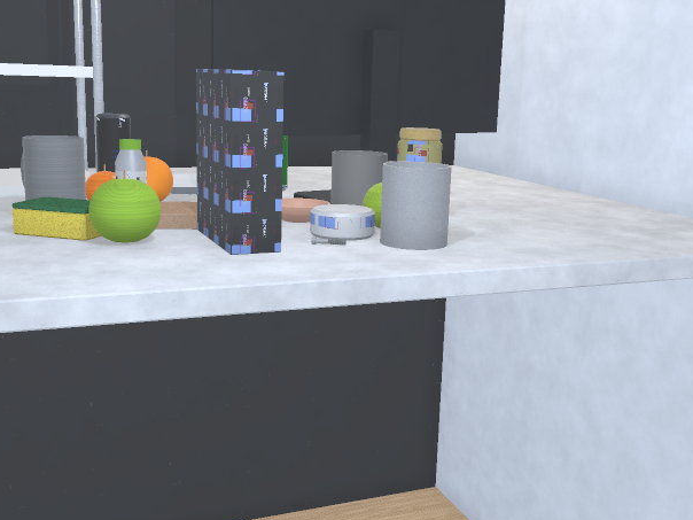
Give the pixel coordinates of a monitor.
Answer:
(363,17)

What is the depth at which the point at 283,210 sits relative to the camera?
1.149 meters

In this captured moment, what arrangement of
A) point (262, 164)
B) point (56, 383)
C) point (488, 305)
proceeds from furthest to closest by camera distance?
point (488, 305) → point (56, 383) → point (262, 164)

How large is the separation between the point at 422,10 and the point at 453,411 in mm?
1106

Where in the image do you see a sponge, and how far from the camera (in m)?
(54,218), 1.008 m

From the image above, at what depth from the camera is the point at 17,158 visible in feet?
5.541

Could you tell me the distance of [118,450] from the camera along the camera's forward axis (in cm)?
189.6

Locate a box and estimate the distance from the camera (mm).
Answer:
(240,158), 930 mm

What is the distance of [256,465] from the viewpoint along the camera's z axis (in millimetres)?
2033

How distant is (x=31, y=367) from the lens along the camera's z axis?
178.6 centimetres

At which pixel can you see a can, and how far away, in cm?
[342,222], 104.6 cm

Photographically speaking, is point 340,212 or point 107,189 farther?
point 340,212

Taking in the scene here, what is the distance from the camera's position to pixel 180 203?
1177 millimetres

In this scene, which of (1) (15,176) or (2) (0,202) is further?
(1) (15,176)

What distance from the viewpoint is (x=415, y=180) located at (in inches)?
39.09

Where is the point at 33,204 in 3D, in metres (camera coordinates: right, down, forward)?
(-0.379, -0.067, 1.014)

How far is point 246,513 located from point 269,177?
1326 mm

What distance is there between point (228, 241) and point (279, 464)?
122.2 cm

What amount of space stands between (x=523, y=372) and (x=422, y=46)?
0.782 m

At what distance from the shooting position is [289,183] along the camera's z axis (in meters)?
1.608

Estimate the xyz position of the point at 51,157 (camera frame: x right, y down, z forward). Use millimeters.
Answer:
(-387, -134, 1095)
